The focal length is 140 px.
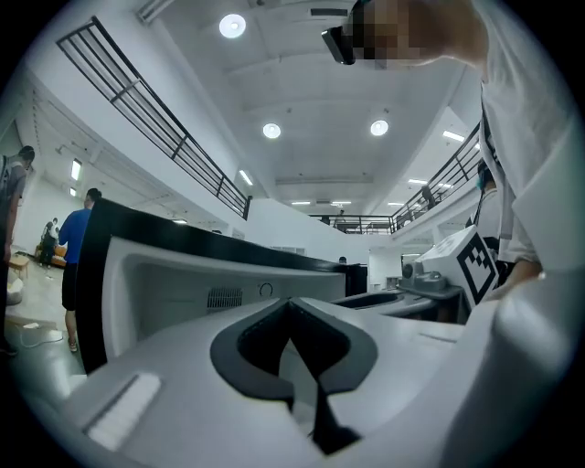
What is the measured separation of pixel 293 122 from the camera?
13.660 feet

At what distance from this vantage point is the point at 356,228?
6.230 metres

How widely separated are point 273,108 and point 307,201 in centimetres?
590.2

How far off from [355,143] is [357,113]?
4.113 feet

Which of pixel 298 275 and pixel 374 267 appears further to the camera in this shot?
pixel 374 267

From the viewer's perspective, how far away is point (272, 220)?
187.35 inches

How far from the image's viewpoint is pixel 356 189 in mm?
7026

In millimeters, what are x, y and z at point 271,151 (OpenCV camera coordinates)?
(-739, -3365, 5416)

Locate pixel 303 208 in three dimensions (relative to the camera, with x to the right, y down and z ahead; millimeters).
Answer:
(1054, -1399, 9168)

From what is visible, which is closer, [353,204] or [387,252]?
[387,252]

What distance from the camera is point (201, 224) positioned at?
4663mm

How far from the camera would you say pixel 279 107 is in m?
3.639

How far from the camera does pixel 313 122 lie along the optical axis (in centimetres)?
404.8

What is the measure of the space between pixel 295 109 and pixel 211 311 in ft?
17.713

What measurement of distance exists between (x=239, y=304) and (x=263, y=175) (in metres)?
6.825

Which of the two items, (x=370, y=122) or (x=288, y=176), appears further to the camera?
(x=288, y=176)

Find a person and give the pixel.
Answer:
(78, 248)

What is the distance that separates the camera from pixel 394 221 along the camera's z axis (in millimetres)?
5719
